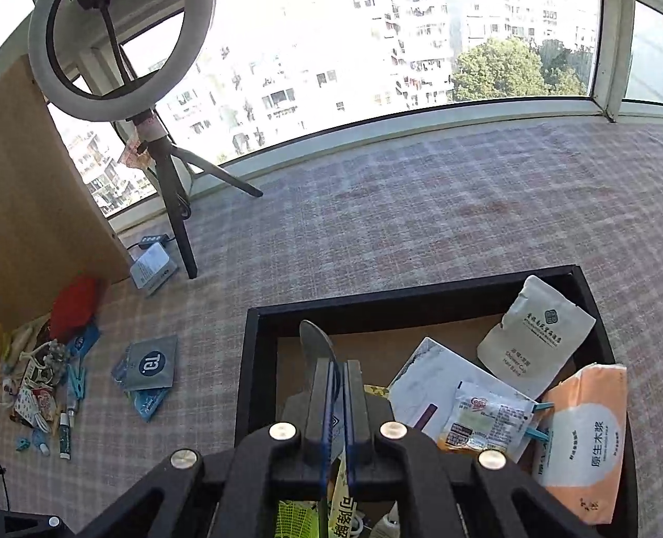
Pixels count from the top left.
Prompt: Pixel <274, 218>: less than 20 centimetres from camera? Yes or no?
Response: no

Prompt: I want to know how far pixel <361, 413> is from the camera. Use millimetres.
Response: 86

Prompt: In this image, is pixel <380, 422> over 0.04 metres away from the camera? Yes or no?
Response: yes

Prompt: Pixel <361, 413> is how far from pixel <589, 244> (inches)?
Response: 15

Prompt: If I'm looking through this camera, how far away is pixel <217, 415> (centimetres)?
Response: 29

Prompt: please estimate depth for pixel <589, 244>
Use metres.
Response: 0.30

